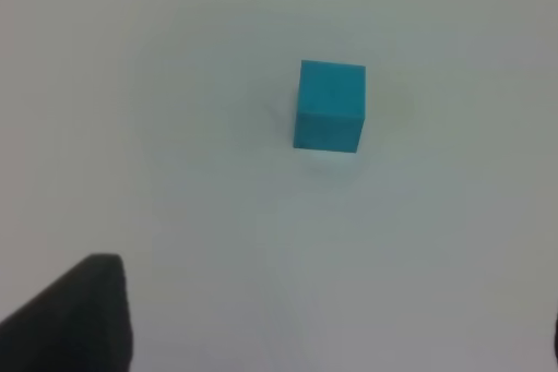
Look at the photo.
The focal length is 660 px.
Question: Does the small cyan-blue plain cube @ [330, 120] lie closer than 10 centimeters to the tips of the claw?
Answer: No

